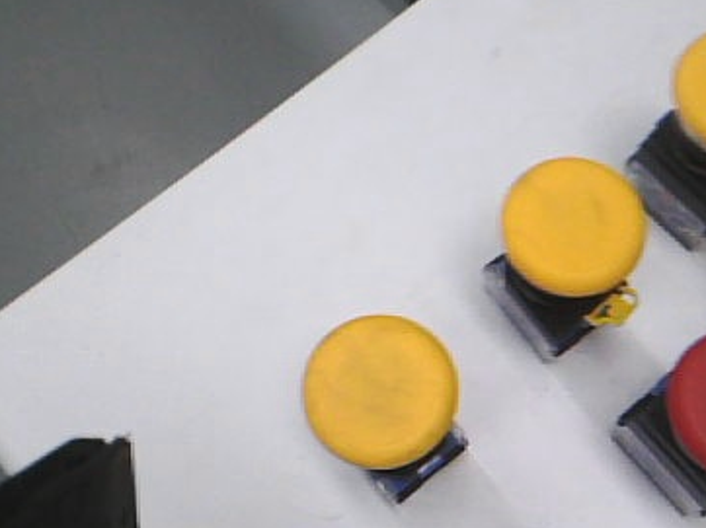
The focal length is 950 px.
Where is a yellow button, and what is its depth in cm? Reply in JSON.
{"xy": [379, 377], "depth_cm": 23.2}
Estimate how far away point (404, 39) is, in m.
0.35
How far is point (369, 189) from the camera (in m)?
0.33
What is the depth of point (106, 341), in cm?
31.1
